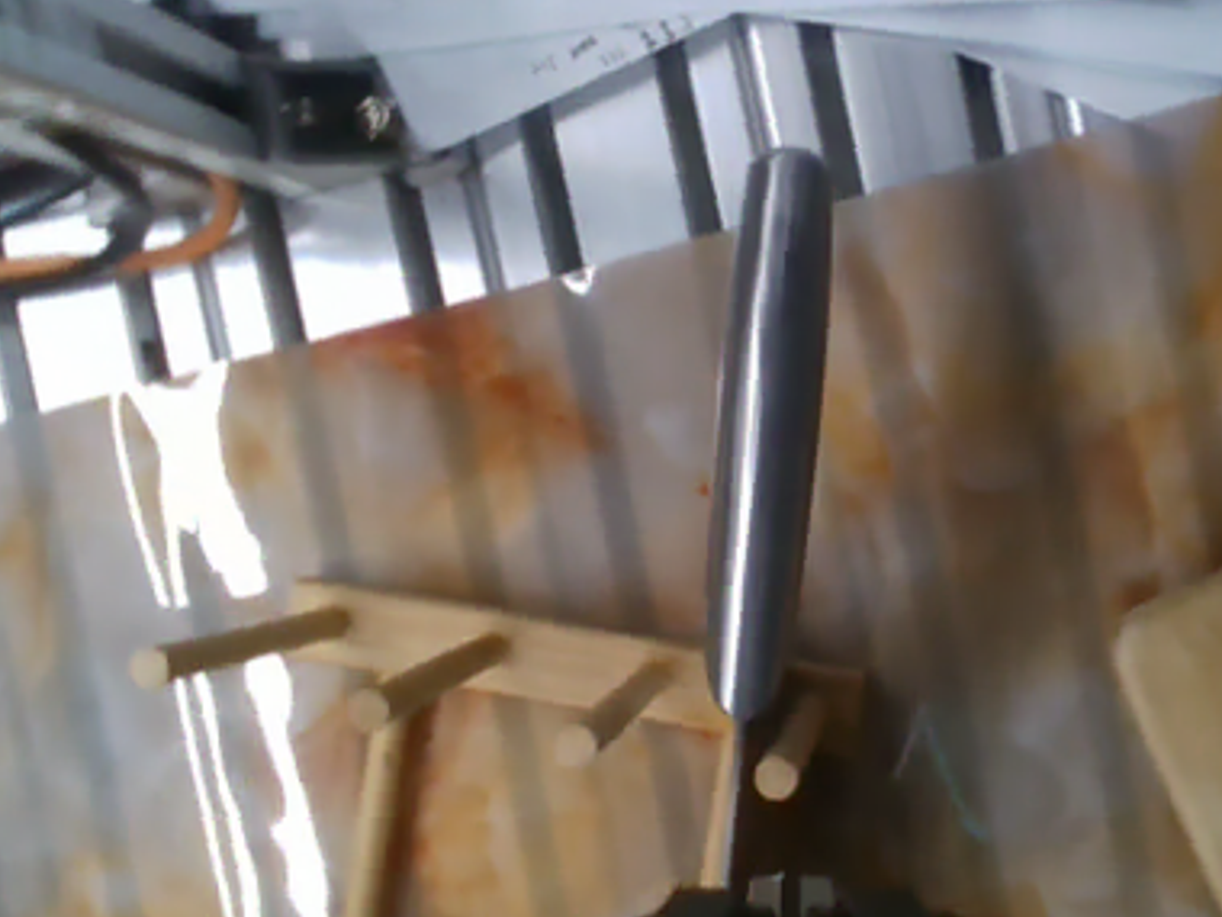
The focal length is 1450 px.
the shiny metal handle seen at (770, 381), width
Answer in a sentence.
The shiny metal handle seen at (770, 381) has a width of 20mm.
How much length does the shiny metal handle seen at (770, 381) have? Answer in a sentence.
The longest side of the shiny metal handle seen at (770, 381) is approximately 119mm.
